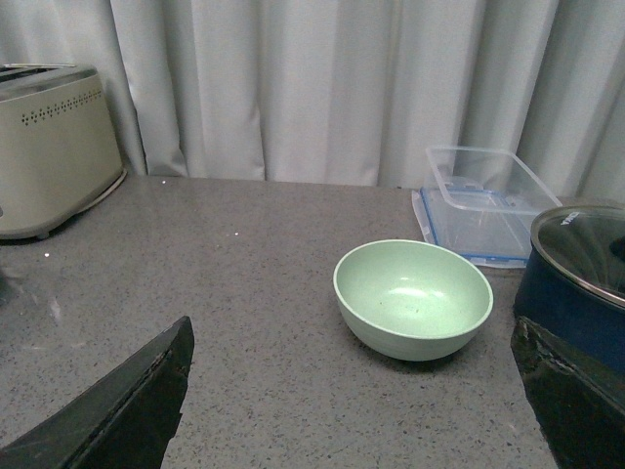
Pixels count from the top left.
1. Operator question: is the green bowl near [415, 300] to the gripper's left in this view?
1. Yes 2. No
2. No
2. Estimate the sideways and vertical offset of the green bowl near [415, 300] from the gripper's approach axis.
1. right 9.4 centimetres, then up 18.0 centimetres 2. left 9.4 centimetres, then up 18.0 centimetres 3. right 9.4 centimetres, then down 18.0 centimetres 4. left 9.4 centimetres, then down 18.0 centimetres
3. right 9.4 centimetres, then down 18.0 centimetres
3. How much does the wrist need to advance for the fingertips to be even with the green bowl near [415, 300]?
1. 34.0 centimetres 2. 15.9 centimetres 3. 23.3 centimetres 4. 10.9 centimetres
3. 23.3 centimetres
